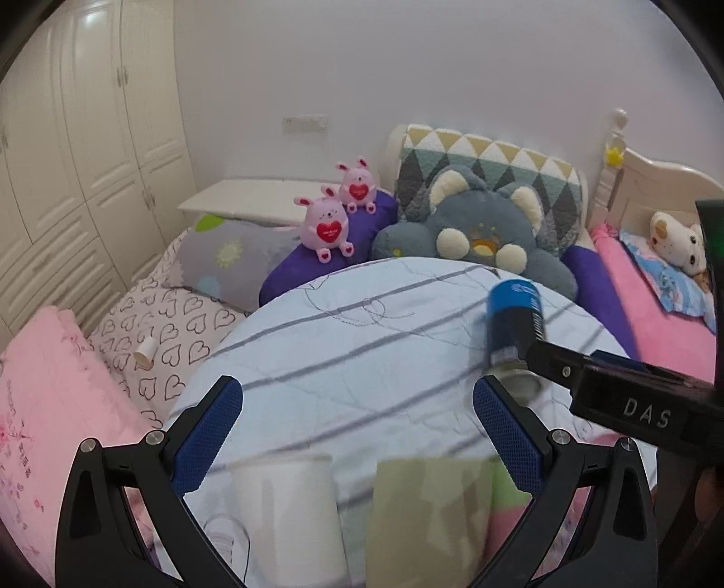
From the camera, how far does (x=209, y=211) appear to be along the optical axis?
114.6 centimetres

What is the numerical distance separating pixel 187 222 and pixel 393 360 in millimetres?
1500

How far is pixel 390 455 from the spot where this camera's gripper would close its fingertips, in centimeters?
11.5

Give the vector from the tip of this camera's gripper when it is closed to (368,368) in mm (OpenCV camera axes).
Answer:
(12, 33, 127)

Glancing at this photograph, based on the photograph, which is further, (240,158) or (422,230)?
(240,158)

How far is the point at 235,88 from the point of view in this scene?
3.464ft

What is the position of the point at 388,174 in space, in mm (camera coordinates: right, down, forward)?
(114, -436, 920)

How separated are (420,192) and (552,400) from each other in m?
0.796

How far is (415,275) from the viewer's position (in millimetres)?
354

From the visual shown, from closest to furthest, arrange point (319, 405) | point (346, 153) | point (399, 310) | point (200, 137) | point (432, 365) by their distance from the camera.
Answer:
1. point (319, 405)
2. point (432, 365)
3. point (399, 310)
4. point (346, 153)
5. point (200, 137)

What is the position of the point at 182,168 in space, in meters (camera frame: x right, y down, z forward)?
(-1.158, -0.857, 1.449)

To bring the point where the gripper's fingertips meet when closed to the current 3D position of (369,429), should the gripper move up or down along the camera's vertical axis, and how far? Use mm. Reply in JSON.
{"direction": "down", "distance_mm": 74}

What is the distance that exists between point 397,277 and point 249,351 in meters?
0.200

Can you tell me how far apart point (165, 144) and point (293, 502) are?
195.0 centimetres

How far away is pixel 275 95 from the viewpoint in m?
1.037

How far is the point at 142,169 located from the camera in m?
1.177

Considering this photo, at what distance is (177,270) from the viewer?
0.991 meters

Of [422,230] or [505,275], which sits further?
[422,230]

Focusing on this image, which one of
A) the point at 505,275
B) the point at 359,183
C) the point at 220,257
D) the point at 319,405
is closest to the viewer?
the point at 319,405

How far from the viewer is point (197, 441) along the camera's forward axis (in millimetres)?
69

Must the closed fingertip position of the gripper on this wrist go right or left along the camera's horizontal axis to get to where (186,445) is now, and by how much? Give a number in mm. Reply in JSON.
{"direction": "left", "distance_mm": 50}

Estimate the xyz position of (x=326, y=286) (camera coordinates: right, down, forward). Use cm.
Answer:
(-3.7, -1.4, 34.3)

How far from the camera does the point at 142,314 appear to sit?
899 millimetres

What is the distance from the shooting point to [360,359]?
0.869 feet

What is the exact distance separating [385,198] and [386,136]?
366mm

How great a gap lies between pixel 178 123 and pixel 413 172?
1.575 m

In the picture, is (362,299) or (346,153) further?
(346,153)
